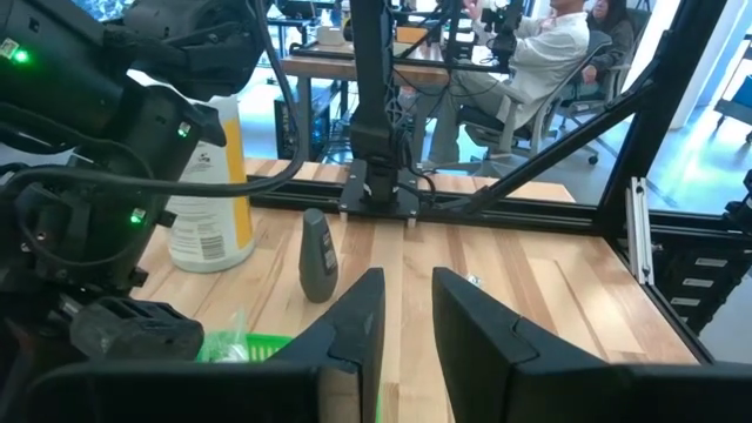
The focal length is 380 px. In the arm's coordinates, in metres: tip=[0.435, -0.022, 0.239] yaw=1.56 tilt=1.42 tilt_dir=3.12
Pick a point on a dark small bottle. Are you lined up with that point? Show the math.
Dark small bottle: pixel (320, 269)
Spot straight below the gripper: below the picture
Error right in the picture ≈ -0.066 m
Error up in the picture ≈ 0.249 m
Picture right, in the arm's axes = (cos(yaw), sin(yaw)) = (cos(1.56), sin(1.56)) = (0.011, 1.000)
Picture up, in the arm's axes = (-sin(yaw), cos(yaw)) = (-1.000, 0.011)
Move = error right × picture right + error up × picture up = -0.066 × (0.011, 1.000) + 0.249 × (-1.000, 0.011) = (-0.250, -0.063) m
New position = tip + move = (0.435, -0.022) + (-0.250, -0.063) = (0.185, -0.085) m
Distance to move = √((-0.250)² + (-0.063)²) = 0.258 m
Lined up (within 0.02 m)? 0.258 ≥ 0.02, so no
